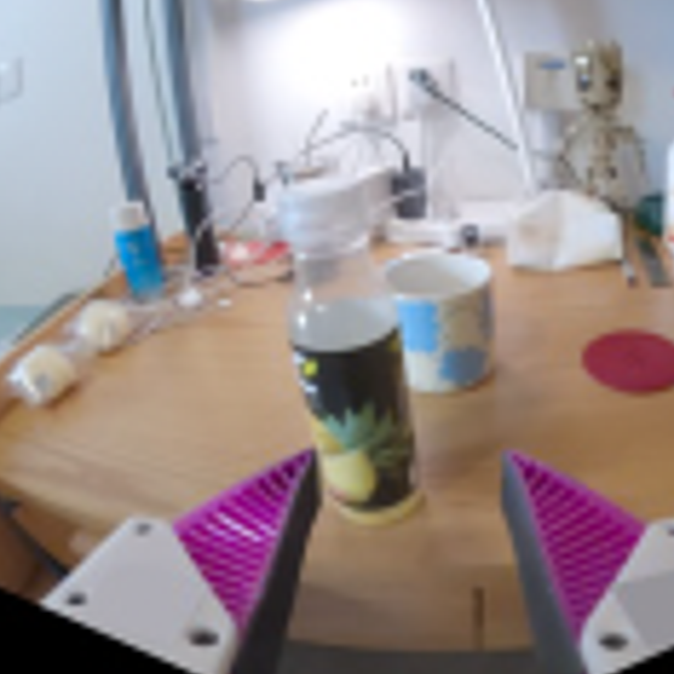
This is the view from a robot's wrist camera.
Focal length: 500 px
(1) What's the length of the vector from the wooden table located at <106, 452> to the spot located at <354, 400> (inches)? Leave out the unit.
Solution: 9.6
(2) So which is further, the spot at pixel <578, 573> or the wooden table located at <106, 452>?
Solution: wooden table located at <106, 452>
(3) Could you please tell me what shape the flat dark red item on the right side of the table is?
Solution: It is round, like a flat disc.
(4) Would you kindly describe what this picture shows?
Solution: A gripper with two magenta and grey fingers faces a wooden table holding a bottle with a pineapple on its label, a patterned mug, a flat red disc and various cables and small items near the wall.
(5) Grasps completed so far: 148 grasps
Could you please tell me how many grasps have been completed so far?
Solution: So far, 148 grasps have been completed.
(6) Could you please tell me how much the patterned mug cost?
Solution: Sorry, the photo can't show that.
